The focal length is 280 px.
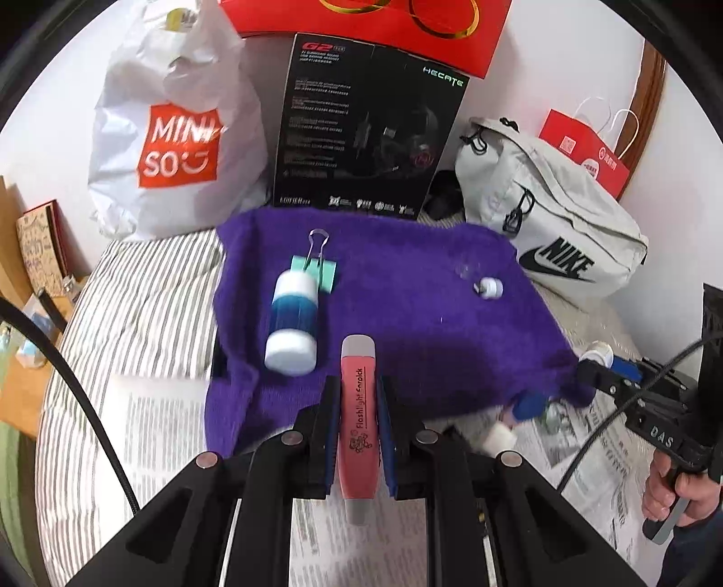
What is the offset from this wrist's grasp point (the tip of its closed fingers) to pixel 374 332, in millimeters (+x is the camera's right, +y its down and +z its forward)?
(15, -19, 106)

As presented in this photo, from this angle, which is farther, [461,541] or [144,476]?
[144,476]

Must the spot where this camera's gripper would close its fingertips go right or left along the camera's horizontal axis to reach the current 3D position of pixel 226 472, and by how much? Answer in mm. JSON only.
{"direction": "left", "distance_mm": 38}

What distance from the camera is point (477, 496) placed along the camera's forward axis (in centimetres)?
6.4

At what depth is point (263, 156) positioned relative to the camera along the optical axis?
273 mm

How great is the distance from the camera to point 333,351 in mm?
215

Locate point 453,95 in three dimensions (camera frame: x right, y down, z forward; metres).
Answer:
(0.117, -0.264, 0.242)

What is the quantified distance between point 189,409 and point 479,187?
1.400 feet

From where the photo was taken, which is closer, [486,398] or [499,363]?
[486,398]

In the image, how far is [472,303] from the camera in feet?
0.952

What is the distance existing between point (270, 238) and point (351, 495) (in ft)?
0.812

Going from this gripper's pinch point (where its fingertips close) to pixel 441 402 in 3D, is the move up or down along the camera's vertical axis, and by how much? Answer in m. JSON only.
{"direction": "down", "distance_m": 0.028}

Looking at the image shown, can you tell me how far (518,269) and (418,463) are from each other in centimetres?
32.3

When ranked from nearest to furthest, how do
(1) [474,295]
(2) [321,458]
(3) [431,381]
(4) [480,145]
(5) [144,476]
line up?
(2) [321,458] < (5) [144,476] < (3) [431,381] < (1) [474,295] < (4) [480,145]

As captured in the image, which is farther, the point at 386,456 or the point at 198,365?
the point at 198,365

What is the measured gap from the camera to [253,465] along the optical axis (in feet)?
0.208

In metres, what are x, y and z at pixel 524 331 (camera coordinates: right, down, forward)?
(0.195, 0.021, 0.281)

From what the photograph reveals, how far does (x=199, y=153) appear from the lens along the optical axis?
0.619ft

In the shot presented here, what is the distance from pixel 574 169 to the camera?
10.75 inches

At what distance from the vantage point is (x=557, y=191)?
0.953 ft

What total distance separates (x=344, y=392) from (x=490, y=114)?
0.496 m

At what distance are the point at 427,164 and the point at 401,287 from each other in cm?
18.1

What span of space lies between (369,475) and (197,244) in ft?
0.959

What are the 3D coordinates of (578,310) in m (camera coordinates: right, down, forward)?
(0.372, -0.005, 0.358)

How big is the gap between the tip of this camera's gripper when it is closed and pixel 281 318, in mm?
83

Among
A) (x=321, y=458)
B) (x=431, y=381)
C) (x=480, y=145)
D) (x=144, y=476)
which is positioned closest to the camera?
(x=321, y=458)

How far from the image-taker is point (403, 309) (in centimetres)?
26.1
